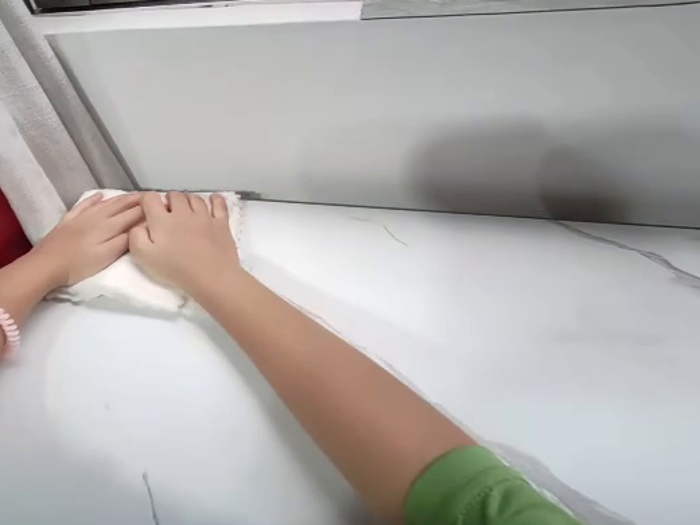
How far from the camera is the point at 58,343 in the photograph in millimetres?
274

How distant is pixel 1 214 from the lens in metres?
0.298

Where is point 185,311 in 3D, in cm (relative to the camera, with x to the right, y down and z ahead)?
(-11.7, 5.1, 31.0)

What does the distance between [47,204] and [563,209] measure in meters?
0.470

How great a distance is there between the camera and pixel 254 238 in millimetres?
389

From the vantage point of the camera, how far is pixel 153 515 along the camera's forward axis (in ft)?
0.721

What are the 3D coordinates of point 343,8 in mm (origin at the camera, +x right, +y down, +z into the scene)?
(-4, -238, 324)

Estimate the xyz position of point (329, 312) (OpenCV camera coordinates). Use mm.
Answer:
(-16, 50, 346)

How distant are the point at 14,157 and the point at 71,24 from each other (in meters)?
0.156

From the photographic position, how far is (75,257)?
28.5 cm

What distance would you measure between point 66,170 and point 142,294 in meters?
0.201

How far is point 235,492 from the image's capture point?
0.791 ft

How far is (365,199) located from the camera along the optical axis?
477mm

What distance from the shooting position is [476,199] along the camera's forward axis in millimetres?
475

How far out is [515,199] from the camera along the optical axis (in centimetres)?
47.8
